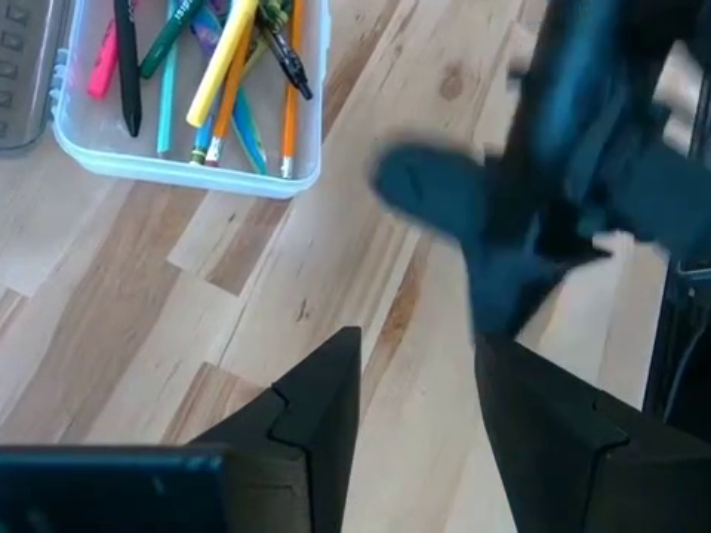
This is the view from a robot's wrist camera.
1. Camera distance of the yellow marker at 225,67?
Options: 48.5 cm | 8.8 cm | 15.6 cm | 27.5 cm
27.5 cm
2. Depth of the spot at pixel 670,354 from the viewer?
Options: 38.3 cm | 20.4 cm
38.3 cm
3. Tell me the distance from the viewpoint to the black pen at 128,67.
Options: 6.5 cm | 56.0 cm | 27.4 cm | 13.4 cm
27.4 cm
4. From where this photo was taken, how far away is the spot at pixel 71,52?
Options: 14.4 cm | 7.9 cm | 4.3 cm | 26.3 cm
26.3 cm
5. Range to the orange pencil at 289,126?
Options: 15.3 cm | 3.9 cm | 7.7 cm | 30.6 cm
30.6 cm
